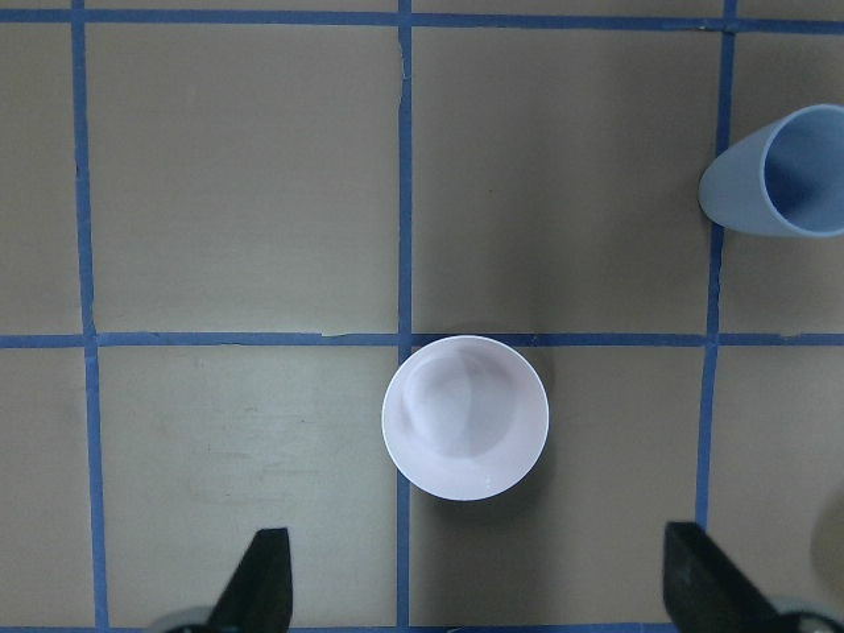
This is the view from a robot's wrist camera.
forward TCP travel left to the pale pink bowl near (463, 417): 0.311 metres
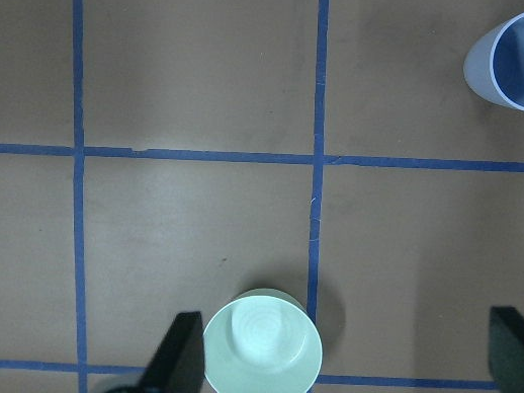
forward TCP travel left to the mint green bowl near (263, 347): 0.323 metres
